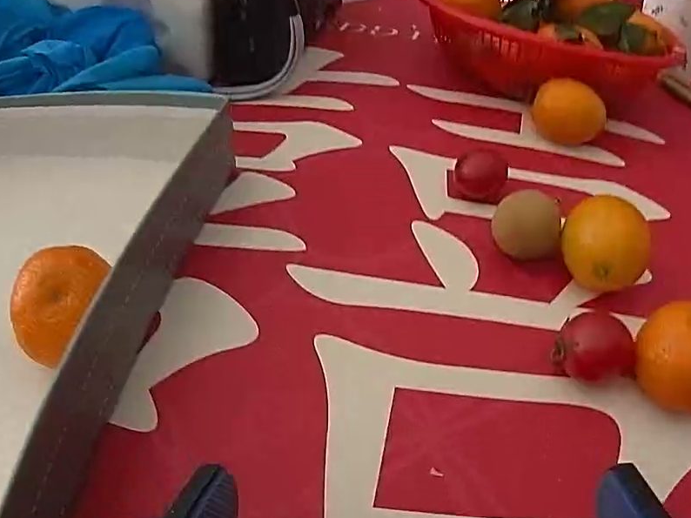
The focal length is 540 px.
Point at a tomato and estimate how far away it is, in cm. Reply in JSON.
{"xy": [594, 346], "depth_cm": 15.0}
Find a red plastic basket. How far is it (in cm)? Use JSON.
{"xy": [513, 60], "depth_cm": 24.5}
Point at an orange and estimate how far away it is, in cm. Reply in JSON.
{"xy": [58, 280], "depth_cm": 12.4}
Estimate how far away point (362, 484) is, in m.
0.14
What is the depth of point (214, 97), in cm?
18.7
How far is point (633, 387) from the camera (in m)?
0.16
